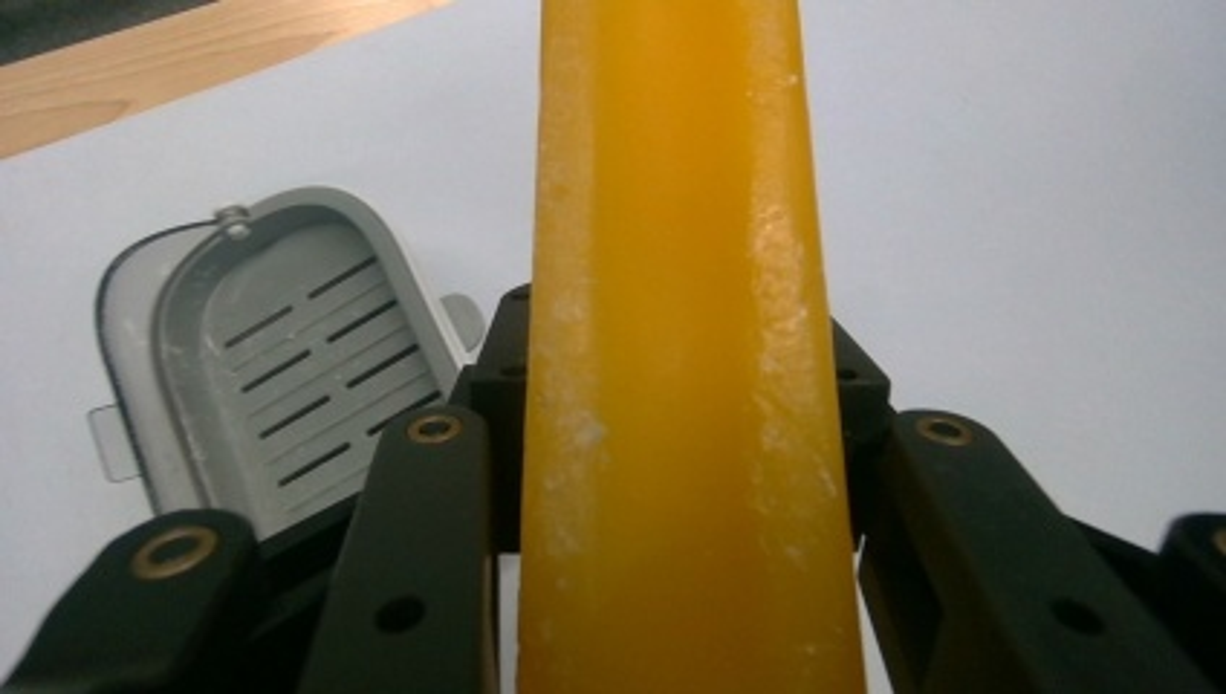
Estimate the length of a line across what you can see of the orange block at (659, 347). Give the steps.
Actual size ≈ 3.7 cm
Endpoints: (530, 347), (831, 347)
Size in pixels = 831 − 530 = 301 px
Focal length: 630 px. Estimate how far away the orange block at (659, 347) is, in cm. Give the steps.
Distance from the camera = focal length × actual size / size in pixels = 630 × 3.7 / 301 = 7.7 cm
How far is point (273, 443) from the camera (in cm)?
19.0
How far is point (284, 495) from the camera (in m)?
0.186
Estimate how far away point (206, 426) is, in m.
0.187
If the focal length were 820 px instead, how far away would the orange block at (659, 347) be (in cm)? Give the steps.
Distance from the camera = focal length × actual size / size in pixels = 820 × 3.7 / 301 = 10.1 cm
